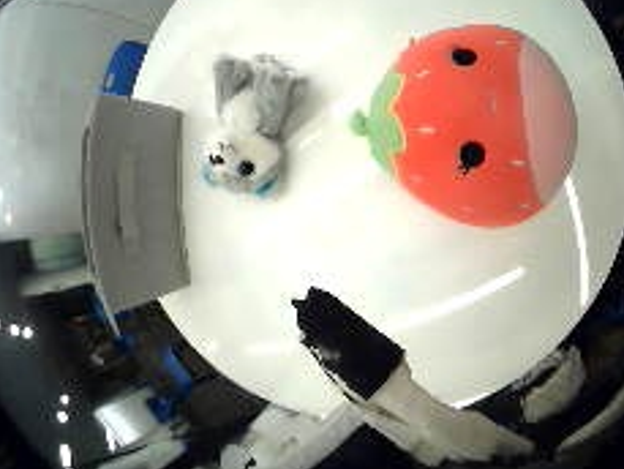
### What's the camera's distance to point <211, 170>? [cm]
19.9

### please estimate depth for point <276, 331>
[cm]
27.4

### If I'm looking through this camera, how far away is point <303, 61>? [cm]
17.7

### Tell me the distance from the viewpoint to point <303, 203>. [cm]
21.3

